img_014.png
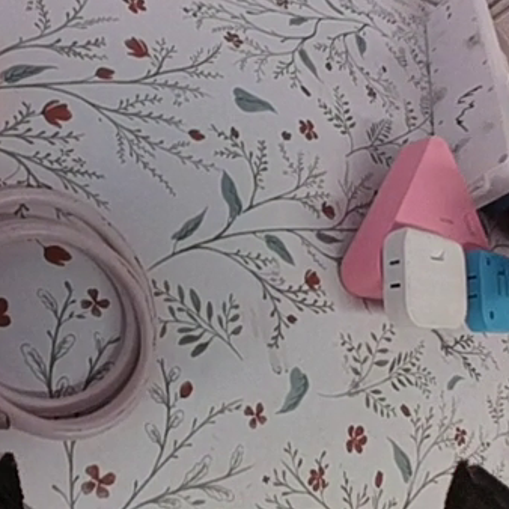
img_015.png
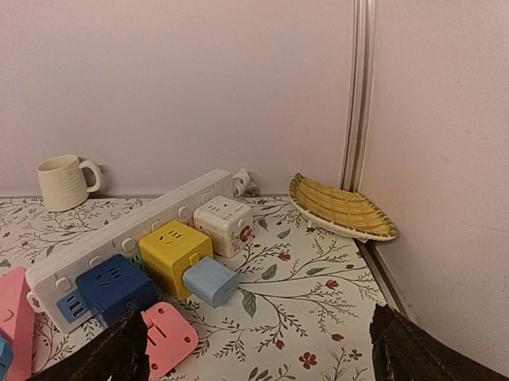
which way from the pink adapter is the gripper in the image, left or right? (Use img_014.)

left

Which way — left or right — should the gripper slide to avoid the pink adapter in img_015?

right

